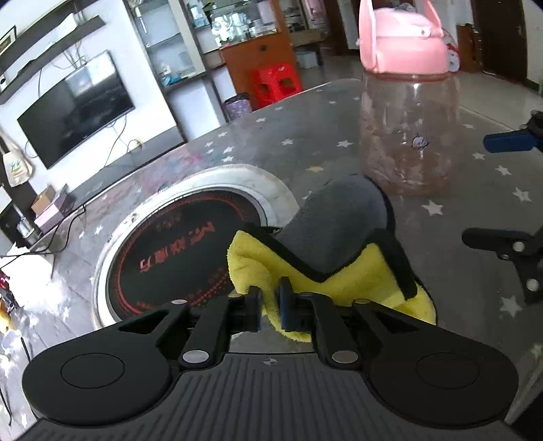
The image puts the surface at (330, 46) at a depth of 162 inches.
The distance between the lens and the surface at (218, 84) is 80 inches.
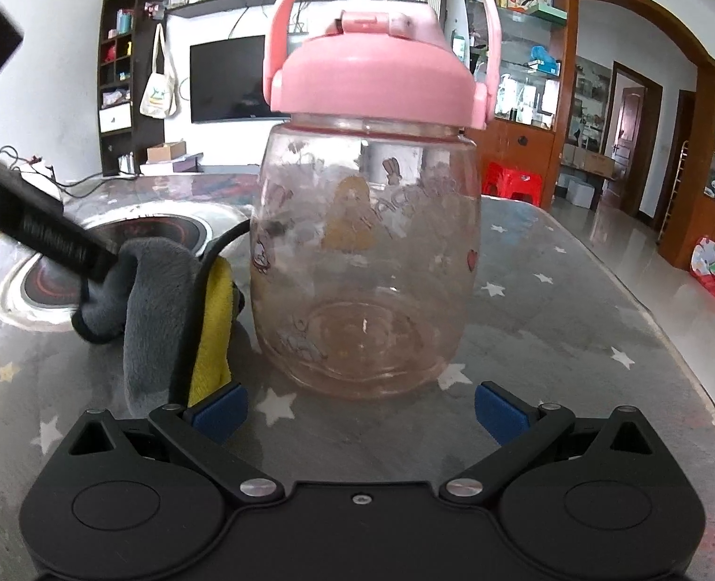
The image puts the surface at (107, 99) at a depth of 73 inches.
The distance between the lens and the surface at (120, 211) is 17 inches.
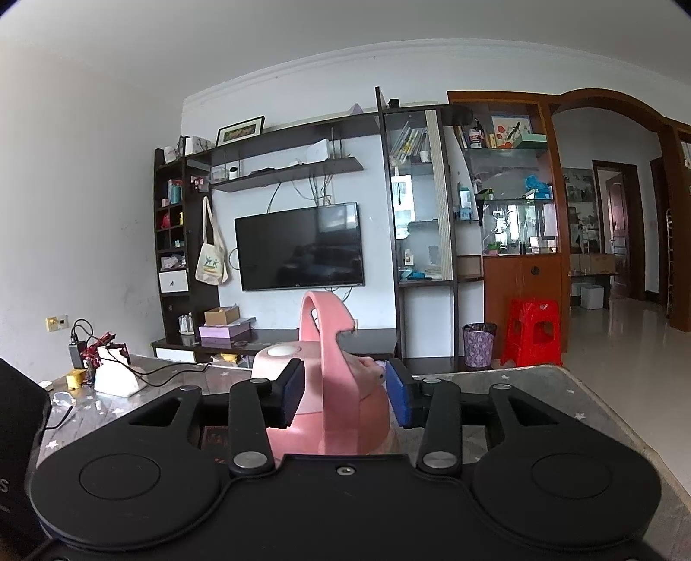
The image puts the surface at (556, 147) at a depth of 79 inches.
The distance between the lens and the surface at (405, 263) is 81 inches.
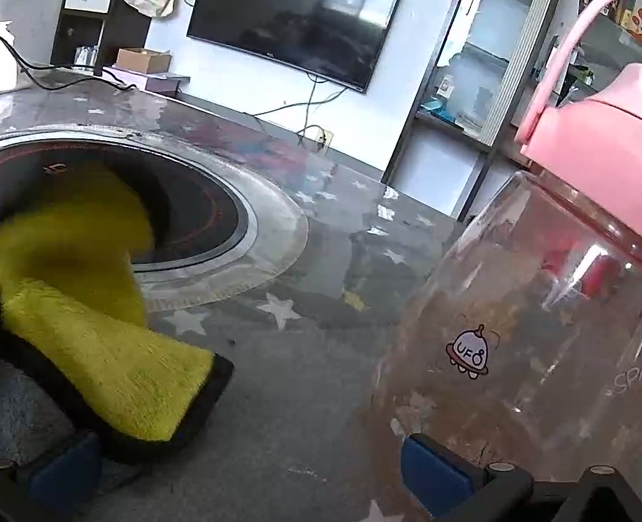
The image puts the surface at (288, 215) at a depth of 16 inches.
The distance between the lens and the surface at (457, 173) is 87 inches.
